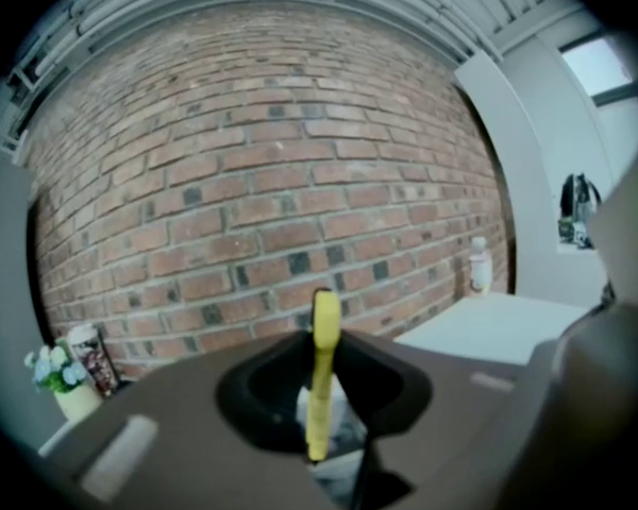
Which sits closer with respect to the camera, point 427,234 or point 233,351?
point 233,351

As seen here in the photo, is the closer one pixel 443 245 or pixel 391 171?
pixel 391 171

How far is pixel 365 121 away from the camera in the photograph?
1.110ft

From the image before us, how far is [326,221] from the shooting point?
315 millimetres

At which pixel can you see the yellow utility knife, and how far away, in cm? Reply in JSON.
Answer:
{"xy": [320, 378], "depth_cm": 9.6}

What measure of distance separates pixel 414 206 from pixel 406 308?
26.6cm

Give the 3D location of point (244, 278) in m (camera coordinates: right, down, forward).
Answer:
(-0.138, 0.044, 0.278)

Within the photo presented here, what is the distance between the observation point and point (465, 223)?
44.4 cm

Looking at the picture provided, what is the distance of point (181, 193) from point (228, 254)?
0.16 metres

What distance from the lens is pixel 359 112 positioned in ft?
1.10

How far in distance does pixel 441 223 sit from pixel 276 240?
0.46m

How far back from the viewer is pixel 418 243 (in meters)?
0.38

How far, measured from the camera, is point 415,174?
1.240ft

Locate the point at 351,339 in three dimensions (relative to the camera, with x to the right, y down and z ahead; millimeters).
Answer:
(19, 51, 89)

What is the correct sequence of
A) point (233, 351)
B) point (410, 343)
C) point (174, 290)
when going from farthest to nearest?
point (410, 343)
point (174, 290)
point (233, 351)

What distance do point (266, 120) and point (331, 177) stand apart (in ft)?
0.64

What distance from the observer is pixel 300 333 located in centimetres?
9.5

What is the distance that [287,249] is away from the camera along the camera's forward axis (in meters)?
0.30
